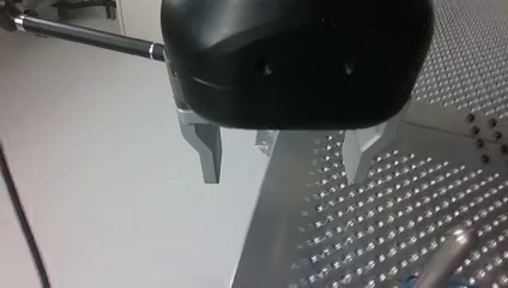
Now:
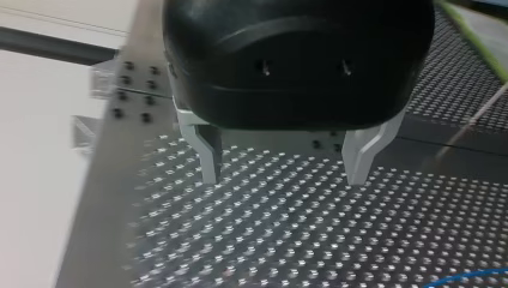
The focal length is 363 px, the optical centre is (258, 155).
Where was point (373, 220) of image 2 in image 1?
out of view
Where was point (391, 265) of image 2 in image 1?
out of view
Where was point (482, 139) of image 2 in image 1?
out of view
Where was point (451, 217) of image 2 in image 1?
out of view
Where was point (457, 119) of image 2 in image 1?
out of view
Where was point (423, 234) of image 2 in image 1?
out of view
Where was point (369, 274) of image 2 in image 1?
out of view
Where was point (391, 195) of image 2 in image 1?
out of view
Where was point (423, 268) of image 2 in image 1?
out of view
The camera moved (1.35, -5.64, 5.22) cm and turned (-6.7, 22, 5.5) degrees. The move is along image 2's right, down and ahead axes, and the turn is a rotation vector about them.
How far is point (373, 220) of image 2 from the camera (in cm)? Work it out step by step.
Same point in image 1: out of view, so can't triangulate
Estimated depth ≈ 41.0 cm
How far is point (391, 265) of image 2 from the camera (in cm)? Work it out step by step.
Same point in image 1: out of view, so can't triangulate
Estimated depth ≈ 37.5 cm
